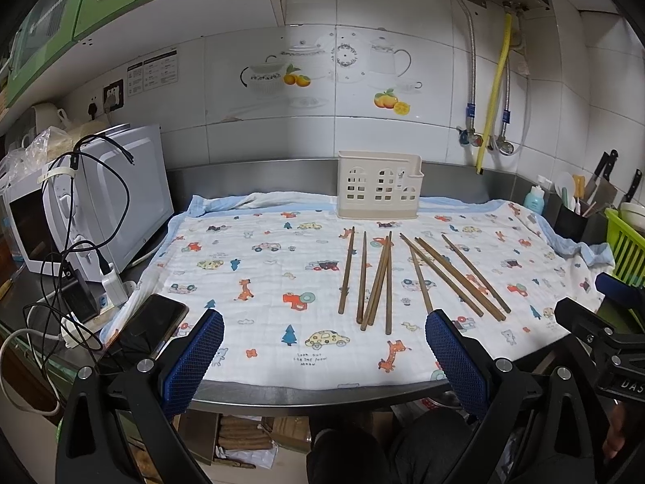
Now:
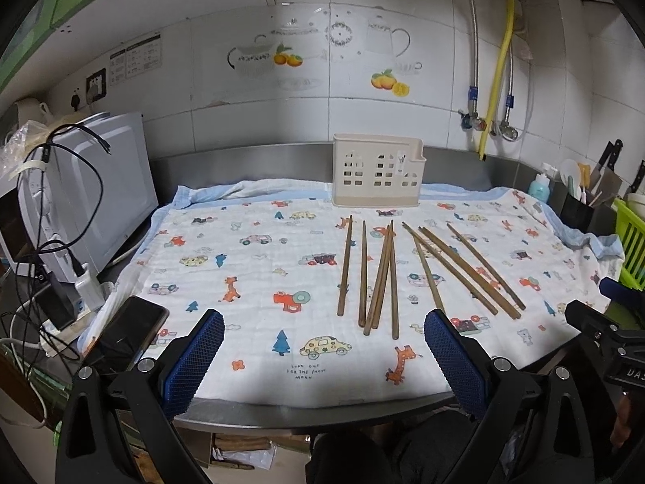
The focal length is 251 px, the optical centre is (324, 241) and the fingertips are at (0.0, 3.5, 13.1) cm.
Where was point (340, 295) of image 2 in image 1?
[341, 296]
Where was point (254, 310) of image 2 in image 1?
[265, 308]
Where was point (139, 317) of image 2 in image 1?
[156, 315]
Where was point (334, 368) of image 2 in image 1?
[334, 357]
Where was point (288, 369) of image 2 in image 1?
[294, 357]
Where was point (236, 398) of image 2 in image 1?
[248, 381]
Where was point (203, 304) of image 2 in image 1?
[220, 302]
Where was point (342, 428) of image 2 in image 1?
[340, 413]
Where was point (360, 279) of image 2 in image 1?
[359, 283]
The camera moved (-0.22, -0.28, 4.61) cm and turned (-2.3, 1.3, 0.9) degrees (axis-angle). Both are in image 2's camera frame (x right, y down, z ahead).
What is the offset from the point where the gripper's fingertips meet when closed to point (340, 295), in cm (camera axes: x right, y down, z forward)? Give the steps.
In image 1: (341, 296)
Lens distortion: too large to triangulate
Depth by eye ≈ 30.5 cm
Right of the camera = (x - centre x) * depth / focal length = (340 - 324) * 30.5 / 251 = 1.9 cm
Down from the camera = (y - centre y) * depth / focal length = (295 - 241) * 30.5 / 251 = 6.6 cm
Offset = (right, down, depth) - fingertips = (1.9, 6.6, 30.5) - (0.0, 3.5, 13.1) = (1.9, 3.1, 17.4) cm
Between the fingers? no
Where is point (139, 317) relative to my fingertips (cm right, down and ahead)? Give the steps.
In image 1: (156, 315)
Lens distortion: too large to triangulate
Depth by eye ≈ 24.0 cm
Right of the camera ≈ -23.1 cm
Down from the camera ≈ 9.6 cm
Offset = (right, down, depth) - fingertips = (-23.1, 9.6, 24.0) - (0.0, 3.5, 13.1) = (-23.1, 6.1, 10.9) cm
Between the fingers? no
